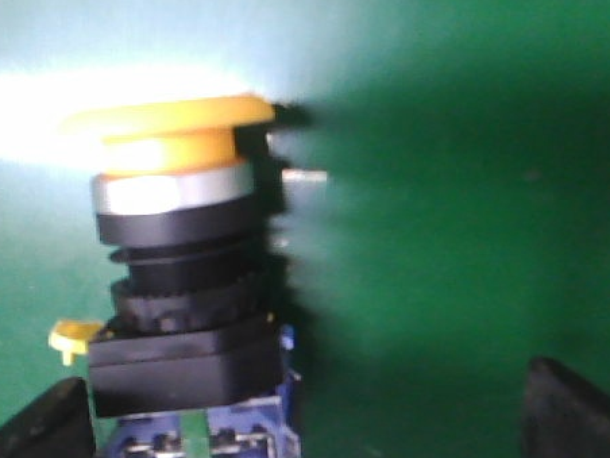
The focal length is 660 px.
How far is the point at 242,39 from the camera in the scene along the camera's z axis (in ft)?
0.43

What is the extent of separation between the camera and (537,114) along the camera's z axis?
0.432 ft

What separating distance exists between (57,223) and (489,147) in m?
0.09

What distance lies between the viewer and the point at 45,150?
0.458 feet

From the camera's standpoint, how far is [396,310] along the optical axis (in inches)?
5.50

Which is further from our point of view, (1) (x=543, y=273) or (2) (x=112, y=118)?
(1) (x=543, y=273)

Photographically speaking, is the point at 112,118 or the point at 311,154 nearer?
the point at 112,118

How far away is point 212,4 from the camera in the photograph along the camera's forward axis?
0.13m

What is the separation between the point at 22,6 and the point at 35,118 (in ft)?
0.07

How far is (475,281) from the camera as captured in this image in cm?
13.7

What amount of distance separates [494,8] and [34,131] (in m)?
0.10

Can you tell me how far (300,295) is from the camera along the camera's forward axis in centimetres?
14.1

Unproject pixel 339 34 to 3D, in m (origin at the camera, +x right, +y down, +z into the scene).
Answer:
(0.007, -0.038, 0.132)

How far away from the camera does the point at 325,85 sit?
13.3 cm

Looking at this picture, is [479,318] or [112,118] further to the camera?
[479,318]

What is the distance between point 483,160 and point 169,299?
0.07 metres

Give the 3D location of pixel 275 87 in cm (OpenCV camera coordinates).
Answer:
(-0.6, -2.8, 13.4)

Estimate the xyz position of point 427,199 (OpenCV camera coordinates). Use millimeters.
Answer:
(25, -6, 136)

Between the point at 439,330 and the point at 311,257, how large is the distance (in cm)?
3.1

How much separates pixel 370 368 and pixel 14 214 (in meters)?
0.08

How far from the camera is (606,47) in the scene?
12.9cm
